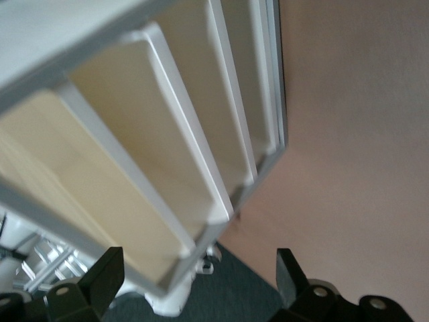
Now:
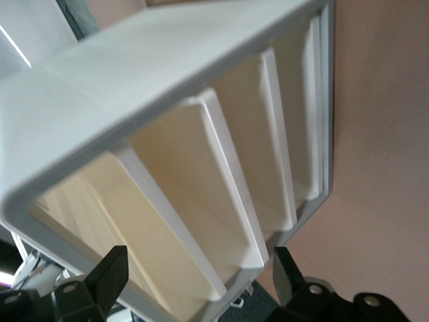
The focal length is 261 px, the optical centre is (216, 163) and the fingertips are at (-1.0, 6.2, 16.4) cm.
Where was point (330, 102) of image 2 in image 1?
[278, 54]
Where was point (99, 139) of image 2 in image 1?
[35, 72]
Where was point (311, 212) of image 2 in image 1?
[270, 166]
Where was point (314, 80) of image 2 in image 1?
[261, 28]
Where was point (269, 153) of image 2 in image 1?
[224, 104]
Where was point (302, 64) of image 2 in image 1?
[249, 10]
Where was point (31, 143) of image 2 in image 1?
out of view
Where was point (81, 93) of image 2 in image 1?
[8, 36]
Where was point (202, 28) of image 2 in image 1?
out of view
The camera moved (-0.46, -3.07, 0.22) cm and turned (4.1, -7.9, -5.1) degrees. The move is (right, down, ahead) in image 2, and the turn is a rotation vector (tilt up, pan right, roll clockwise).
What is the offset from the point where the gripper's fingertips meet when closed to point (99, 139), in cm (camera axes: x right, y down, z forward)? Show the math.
Same point in image 1: (35, 72)
Lens distortion: small
Without the rotation = (35, 72) rotated by (-4.1, 7.9, 5.1) degrees = (94, 86)
Disparity in y = 86 − 139 = -53 px
Pixels from centre = 86 − 163 = -77 px
Depth = (focal length × move down − pixels from centre × move ahead) ÷ disparity = (261 × (-3.07) − (-77) × 0.22) ÷ (-53) = (-801.27 − (-16.94)) ÷ (-53) = -784.33 ÷ (-53) = 14.8 cm
Right of the camera = (x − centre x) × depth ÷ focal length = (99 − 216) × 14.8 ÷ 261 = -6.6 cm
Down from the camera = (y − centre y) × depth ÷ focal length = (139 − 163) × 14.8 ÷ 261 = -1.4 cm
Offset = (right, down, depth) − fingertips = (-6.6, -1.4, 14.8) − (-1.0, 6.2, 16.4) = (-5.6, -7.6, -1.6) cm
Between the fingers? no
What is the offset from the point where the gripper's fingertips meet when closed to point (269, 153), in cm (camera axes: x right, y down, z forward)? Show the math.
Same point in image 1: (224, 104)
Lens distortion: small
Without the rotation = (224, 104) rotated by (-4.1, 7.9, 5.1) degrees = (264, 125)
Disparity in y = 125 − 153 = -28 px
Pixels from centre = 125 − 163 = -38 px
Depth = (focal length × move down − pixels from centre × move ahead) ÷ disparity = (261 × (-3.07) − (-38) × 0.22) ÷ (-28) = (-801.27 − (-8.36)) ÷ (-28) = -792.91 ÷ (-28) = 28.3 cm
Right of the camera = (x − centre x) × depth ÷ focal length = (269 − 216) × 28.3 ÷ 261 = 5.7 cm
Down from the camera = (y − centre y) × depth ÷ focal length = (153 − 163) × 28.3 ÷ 261 = -1.1 cm
Offset = (right, down, depth) − fingertips = (5.7, -1.1, 28.3) − (-1.0, 6.2, 16.4) = (6.7, -7.3, 11.9) cm
Between the fingers? no
